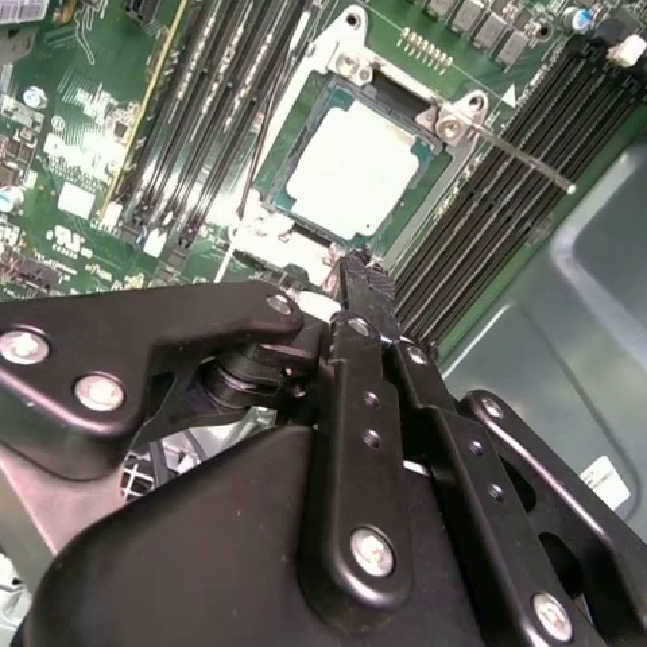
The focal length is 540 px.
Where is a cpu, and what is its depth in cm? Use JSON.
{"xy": [352, 167], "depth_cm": 21.0}
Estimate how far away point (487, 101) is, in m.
0.204
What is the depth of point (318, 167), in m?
0.210
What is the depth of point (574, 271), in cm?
21.5
